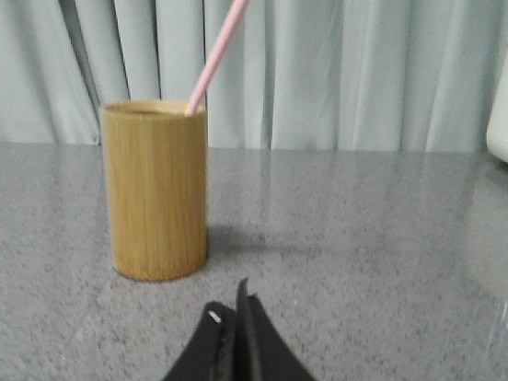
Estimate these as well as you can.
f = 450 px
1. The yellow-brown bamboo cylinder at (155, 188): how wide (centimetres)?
7.6 centimetres
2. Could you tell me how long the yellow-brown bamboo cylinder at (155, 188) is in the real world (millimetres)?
151 millimetres
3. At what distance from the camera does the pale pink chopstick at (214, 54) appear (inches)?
12.6 inches
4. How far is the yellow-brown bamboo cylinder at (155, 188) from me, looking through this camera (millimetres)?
334 millimetres
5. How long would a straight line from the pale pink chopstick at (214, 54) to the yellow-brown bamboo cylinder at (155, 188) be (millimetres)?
104 millimetres
